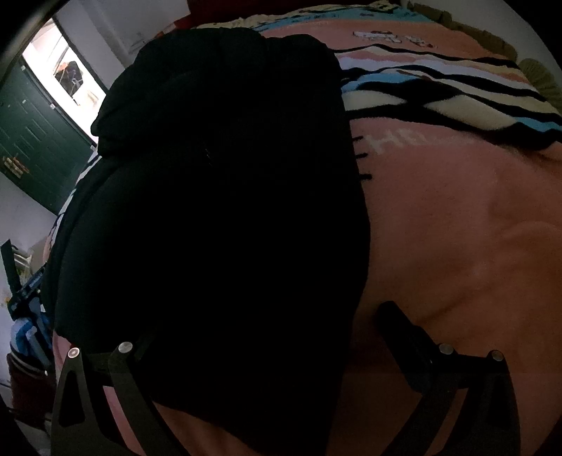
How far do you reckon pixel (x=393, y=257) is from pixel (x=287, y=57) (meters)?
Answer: That's roughly 0.194 m.
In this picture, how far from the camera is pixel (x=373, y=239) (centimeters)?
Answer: About 11.1 cm.
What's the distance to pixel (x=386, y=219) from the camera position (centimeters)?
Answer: 11.2 cm, roughly.
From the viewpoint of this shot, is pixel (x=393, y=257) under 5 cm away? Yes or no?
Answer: no
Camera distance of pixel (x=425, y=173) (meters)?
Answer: It's roughly 0.117 m from the lens.
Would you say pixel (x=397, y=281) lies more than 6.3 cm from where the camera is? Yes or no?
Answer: yes
